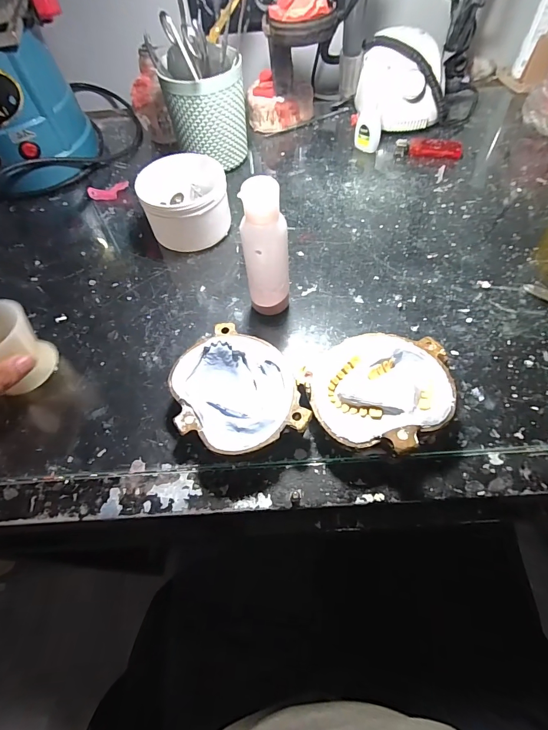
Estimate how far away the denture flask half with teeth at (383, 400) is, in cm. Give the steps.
Opposite edges: (309, 393), (457, 393)
Actual size ≈ 11.7 cm
Apparent size = 457 - 309 = 148 px
Focal length ≈ 370 px
Distance from the camera = focal length × actual size / apparent size = 370 × 11.7 / 148 = 29.2 cm
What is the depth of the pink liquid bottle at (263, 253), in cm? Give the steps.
Opposite edges: (258, 175), (272, 315)
Actual size ≈ 11.9 cm
Apparent size = √((272 - 258)² + (315 - 175)²) = 141 px
Distance from the camera = focal length × actual size / apparent size = 370 × 11.9 / 141 = 31.2 cm
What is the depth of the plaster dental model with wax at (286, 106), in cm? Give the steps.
Opposite edges: (246, 102), (313, 102)
Actual size ≈ 9.4 cm
Apparent size = 313 - 246 = 67 px
Distance from the camera = focal length × actual size / apparent size = 370 × 9.4 / 67 = 51.9 cm
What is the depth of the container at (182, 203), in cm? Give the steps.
Opposite edges: (182, 153), (182, 253)
Actual size ≈ 11.1 cm
Apparent size = 253 - 153 = 100 px
Distance from the camera = focal length × actual size / apparent size = 370 × 11.1 / 100 = 41.1 cm
